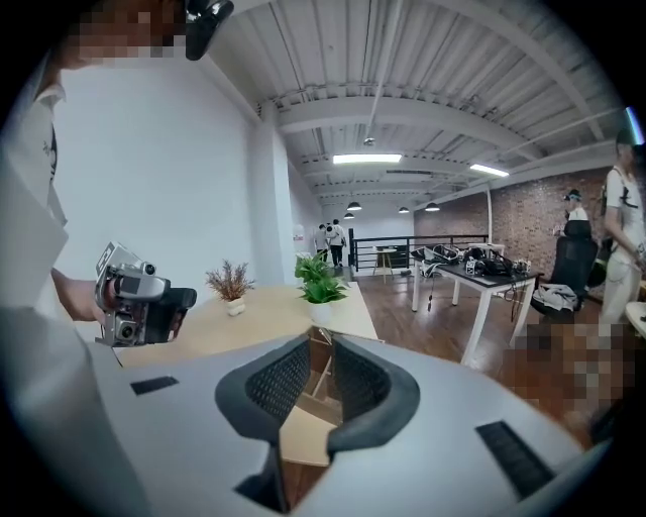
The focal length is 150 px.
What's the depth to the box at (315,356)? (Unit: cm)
34.0 cm
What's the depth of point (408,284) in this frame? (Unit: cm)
286.9 cm
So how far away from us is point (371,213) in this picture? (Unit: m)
4.995 m
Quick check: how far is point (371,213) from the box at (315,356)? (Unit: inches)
209.0 in
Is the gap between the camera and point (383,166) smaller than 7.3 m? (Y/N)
Y
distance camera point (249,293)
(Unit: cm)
99.1 cm
